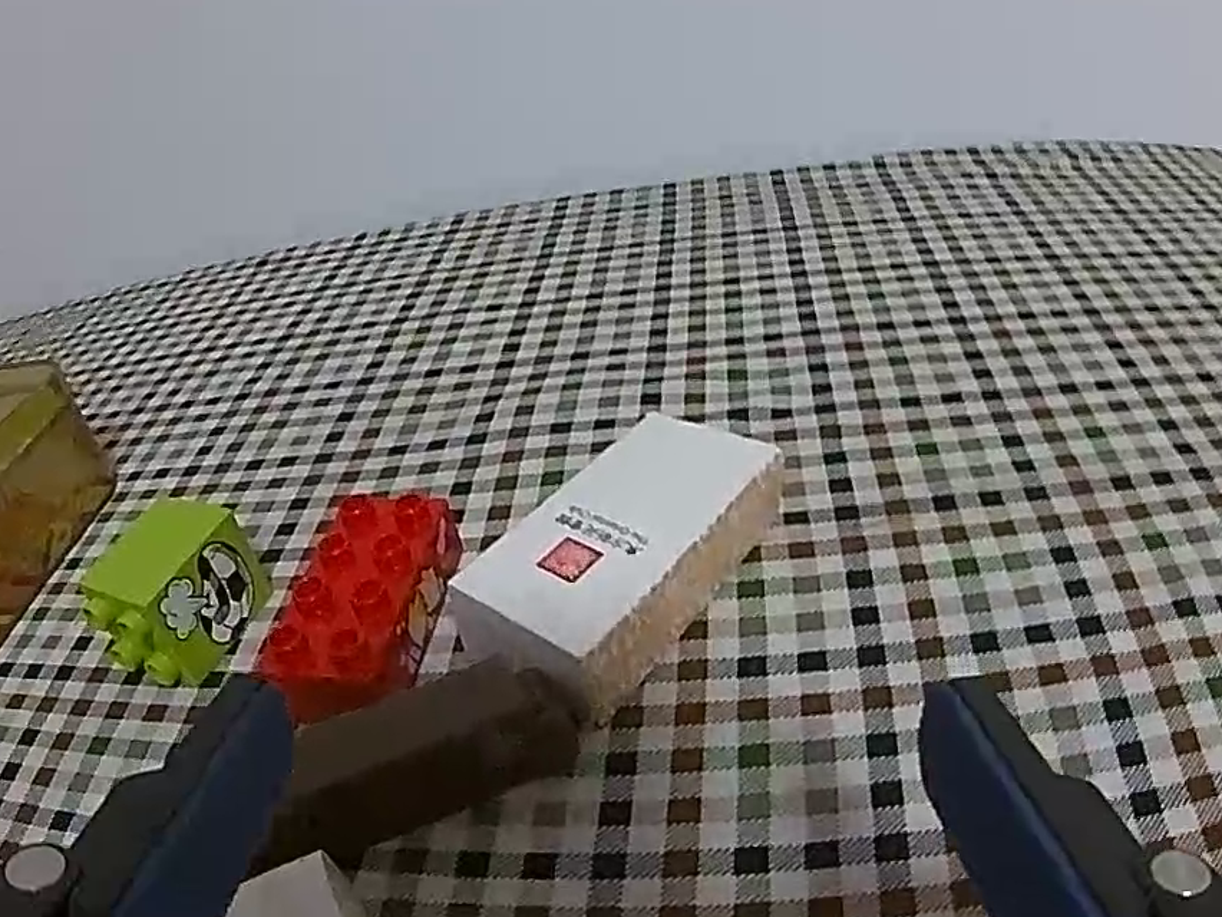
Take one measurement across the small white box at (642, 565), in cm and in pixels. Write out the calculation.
Actual span ~ 4.7 cm
Endpoints: (557, 493), (698, 612)
Span in pixels = sqrt((698 - 557)**2 + (612 - 493)**2) = 185 px
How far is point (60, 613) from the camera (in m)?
0.254
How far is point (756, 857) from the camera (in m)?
0.162
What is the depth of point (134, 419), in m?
0.355
